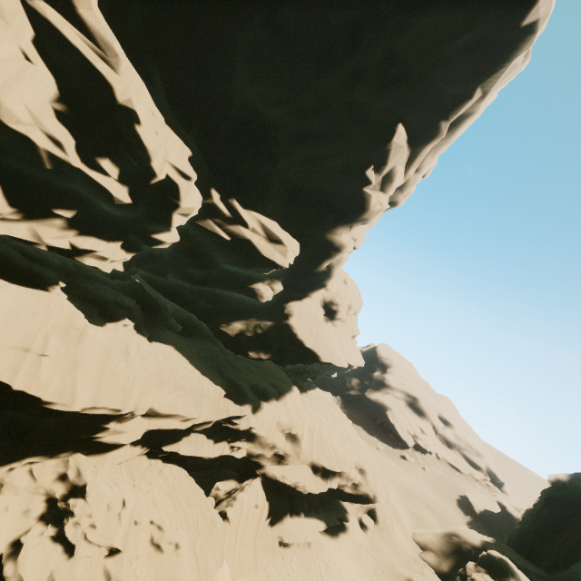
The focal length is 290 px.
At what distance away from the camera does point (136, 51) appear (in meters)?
10.4

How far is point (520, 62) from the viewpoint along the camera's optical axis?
1894cm

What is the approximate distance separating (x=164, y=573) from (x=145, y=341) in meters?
10.6

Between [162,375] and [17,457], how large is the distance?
20.6ft

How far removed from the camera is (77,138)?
843cm

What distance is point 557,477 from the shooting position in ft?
81.2

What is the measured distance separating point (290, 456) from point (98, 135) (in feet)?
76.8

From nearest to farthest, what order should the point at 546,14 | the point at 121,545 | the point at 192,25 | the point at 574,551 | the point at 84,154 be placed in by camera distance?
the point at 84,154, the point at 121,545, the point at 192,25, the point at 546,14, the point at 574,551

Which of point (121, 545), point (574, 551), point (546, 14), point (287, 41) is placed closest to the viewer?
point (121, 545)

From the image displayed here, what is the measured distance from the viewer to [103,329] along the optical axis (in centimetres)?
1408

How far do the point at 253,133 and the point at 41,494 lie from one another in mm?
18767

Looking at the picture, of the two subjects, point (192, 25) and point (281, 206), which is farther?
point (281, 206)

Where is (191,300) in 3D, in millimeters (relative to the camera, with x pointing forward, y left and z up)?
(24625, 8426, -885)

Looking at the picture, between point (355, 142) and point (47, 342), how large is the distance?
1848 cm

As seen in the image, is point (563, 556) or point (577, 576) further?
point (563, 556)

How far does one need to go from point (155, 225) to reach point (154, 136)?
3.90 meters

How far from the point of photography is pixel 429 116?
1942cm

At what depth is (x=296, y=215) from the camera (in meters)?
20.2

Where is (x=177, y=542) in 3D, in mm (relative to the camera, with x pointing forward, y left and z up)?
(11406, 4438, -9891)

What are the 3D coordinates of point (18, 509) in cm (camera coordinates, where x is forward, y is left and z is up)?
(1002, 938, -756)

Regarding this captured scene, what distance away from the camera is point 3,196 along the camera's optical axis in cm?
819

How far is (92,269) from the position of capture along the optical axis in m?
16.7

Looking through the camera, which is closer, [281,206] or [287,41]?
[287,41]
